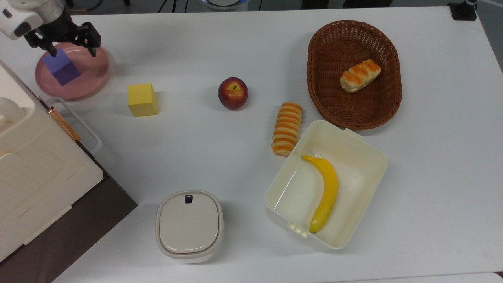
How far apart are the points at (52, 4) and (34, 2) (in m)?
0.035
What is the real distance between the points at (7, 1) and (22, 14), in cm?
2.9
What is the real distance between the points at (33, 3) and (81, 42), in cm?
16.6
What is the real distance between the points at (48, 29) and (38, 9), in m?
0.068
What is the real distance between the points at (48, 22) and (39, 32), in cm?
5.7
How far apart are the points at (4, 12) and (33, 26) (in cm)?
4.9
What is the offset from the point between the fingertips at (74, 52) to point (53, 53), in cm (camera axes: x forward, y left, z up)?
-1.7, 4.1, -0.5
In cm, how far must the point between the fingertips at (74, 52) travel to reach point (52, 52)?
4.6
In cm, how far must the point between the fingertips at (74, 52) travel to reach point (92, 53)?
5.3
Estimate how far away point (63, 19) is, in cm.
70.3
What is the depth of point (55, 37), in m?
0.722
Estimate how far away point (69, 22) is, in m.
0.727
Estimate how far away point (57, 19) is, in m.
0.690
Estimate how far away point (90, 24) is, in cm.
76.0
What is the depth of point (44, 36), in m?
0.718
